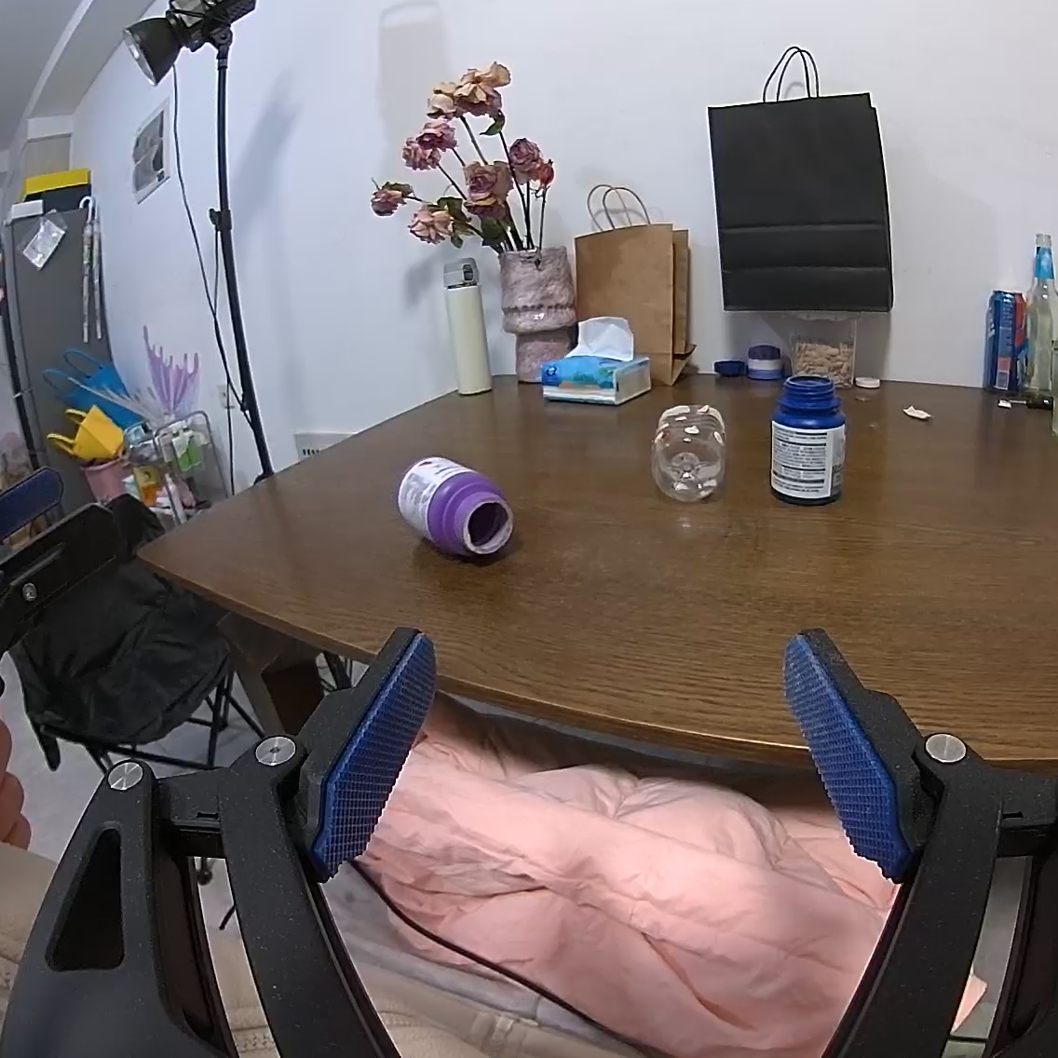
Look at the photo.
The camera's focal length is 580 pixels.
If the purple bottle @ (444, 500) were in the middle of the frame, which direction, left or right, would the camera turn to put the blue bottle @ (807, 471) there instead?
Right.
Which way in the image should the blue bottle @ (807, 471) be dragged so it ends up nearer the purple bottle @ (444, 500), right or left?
Left.
